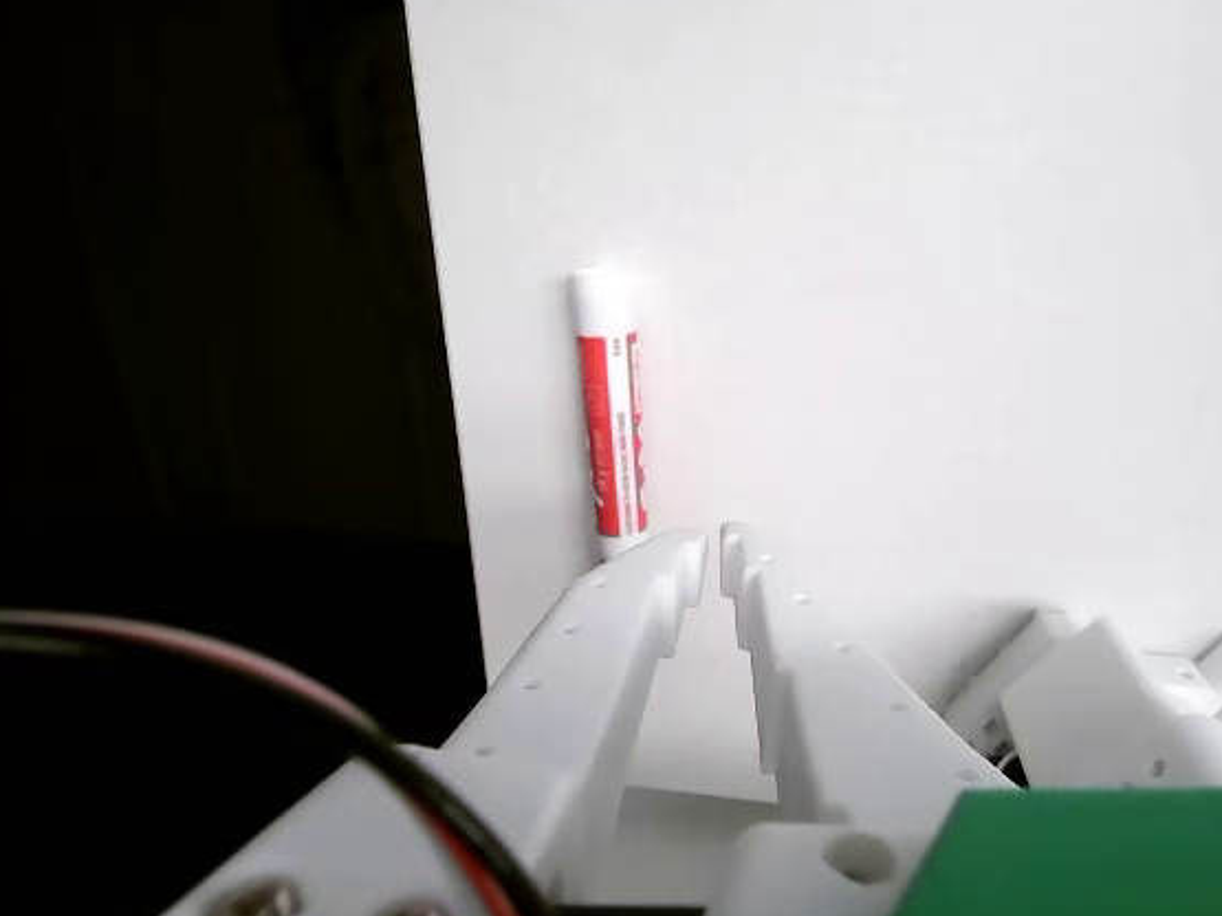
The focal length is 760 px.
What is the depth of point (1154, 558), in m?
0.223
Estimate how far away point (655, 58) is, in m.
0.202
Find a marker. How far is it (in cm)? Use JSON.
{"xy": [608, 410], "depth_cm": 21.3}
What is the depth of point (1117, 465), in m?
0.215
